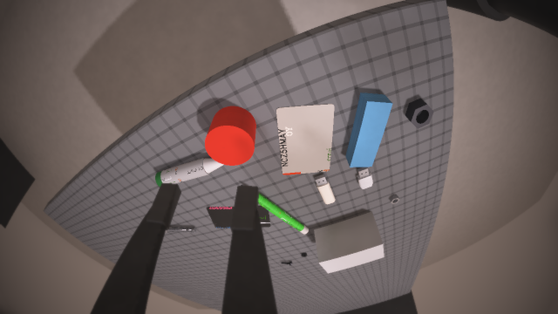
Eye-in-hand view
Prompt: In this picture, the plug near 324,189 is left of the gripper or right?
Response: Right, no doubt.

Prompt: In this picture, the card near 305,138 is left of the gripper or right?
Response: Right, no doubt.

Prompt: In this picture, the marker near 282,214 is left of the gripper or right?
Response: Right, no doubt.

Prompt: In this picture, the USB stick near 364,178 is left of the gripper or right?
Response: Right, no doubt.

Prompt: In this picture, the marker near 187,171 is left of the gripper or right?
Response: Left, no doubt.

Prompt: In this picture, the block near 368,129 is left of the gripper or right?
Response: Right, no doubt.

